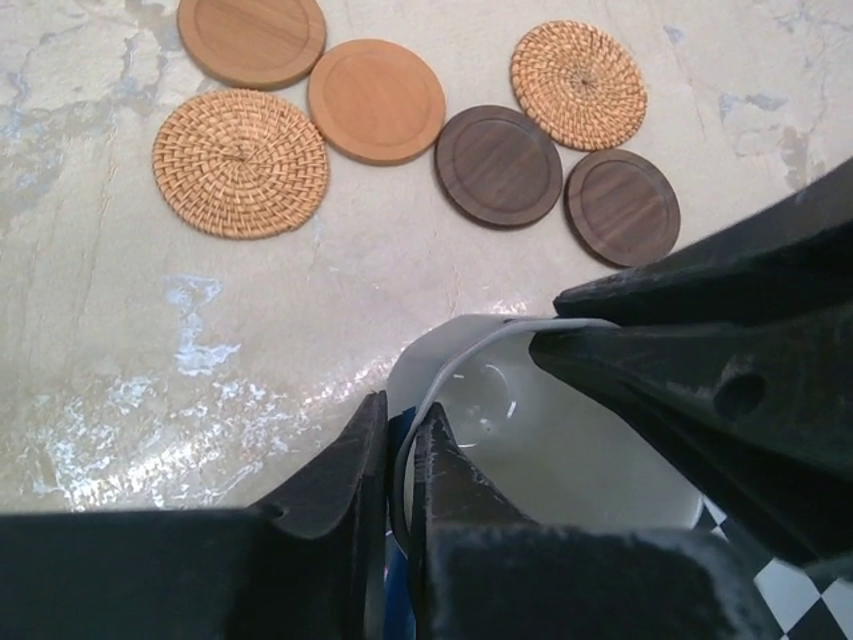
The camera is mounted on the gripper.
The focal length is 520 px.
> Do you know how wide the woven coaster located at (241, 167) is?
Around 0.098 metres across.
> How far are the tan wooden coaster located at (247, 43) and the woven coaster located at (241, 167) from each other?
I'd say 0.086 metres.
